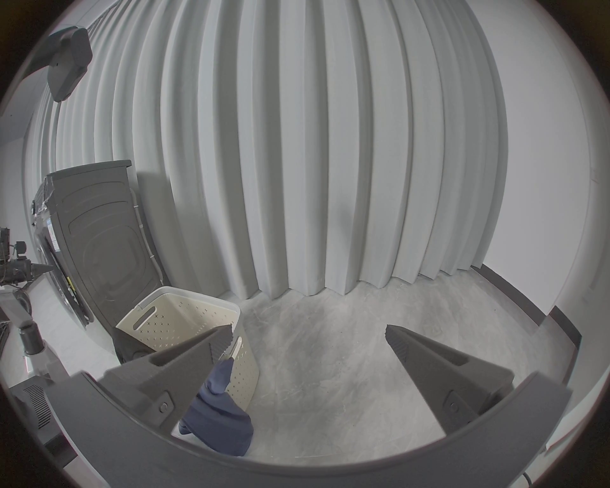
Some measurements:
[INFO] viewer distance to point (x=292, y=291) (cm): 97
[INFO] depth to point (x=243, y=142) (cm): 60
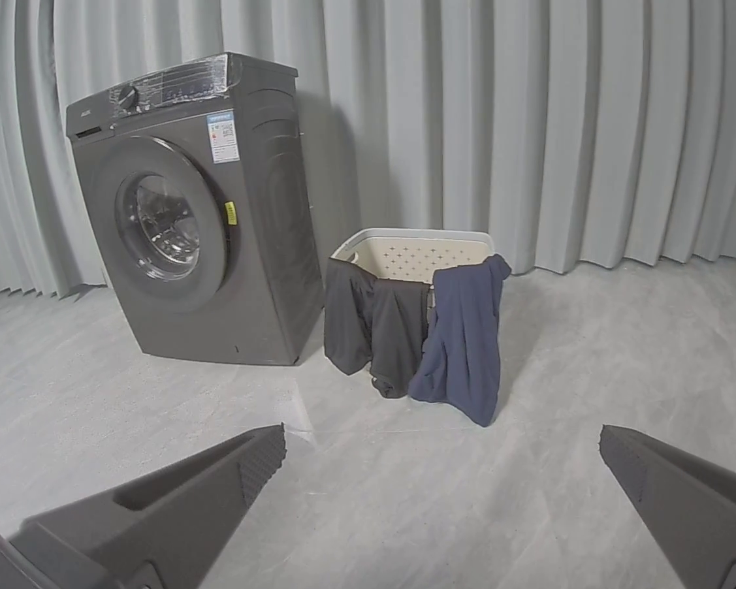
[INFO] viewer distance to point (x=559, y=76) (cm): 93
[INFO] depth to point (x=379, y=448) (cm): 74
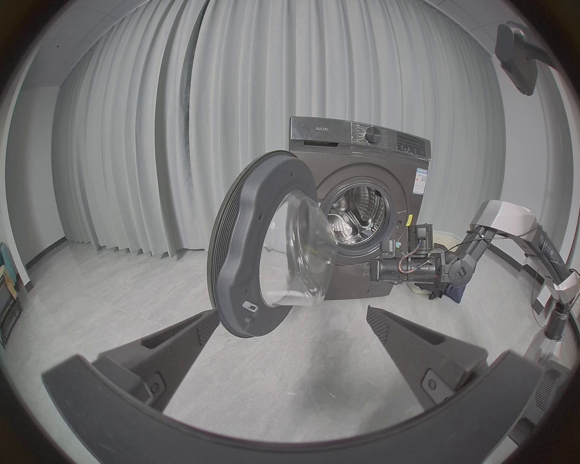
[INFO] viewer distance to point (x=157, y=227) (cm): 98
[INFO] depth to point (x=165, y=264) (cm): 101
